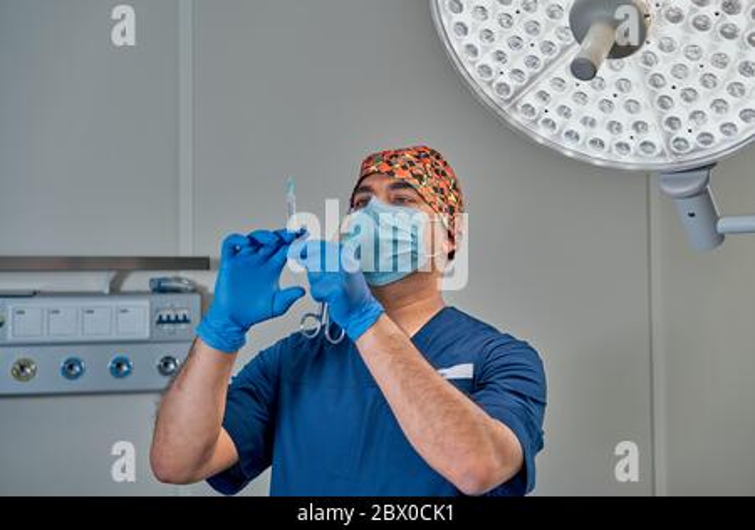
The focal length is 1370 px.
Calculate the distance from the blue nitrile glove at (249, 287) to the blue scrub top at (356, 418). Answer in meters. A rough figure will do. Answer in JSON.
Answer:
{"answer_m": 0.3}
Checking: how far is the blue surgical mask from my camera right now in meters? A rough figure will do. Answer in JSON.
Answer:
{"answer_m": 2.2}
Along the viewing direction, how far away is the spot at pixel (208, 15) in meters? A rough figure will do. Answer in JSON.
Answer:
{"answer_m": 2.9}
